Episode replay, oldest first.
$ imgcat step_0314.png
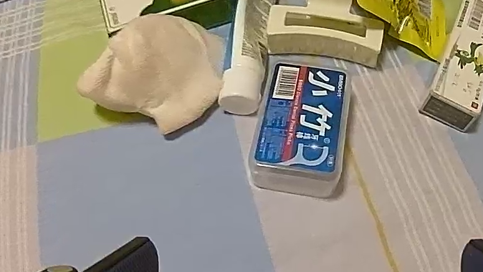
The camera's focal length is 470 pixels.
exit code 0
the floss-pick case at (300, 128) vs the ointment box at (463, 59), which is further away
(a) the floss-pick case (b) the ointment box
(b)
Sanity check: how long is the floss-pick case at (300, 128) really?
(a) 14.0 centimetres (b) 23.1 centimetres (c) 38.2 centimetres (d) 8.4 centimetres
(d)
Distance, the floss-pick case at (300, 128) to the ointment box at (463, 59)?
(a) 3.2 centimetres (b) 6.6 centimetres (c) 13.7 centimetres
(c)
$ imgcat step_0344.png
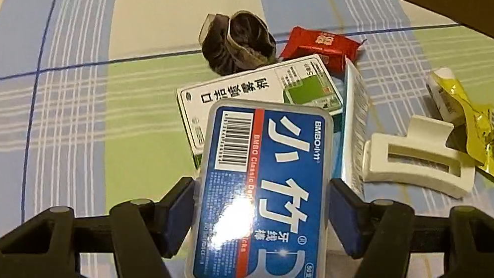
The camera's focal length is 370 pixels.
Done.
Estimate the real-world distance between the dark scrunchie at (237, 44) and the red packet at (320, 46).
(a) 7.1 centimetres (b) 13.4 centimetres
(a)
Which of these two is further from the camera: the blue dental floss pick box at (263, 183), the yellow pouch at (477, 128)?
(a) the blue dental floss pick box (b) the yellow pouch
(b)
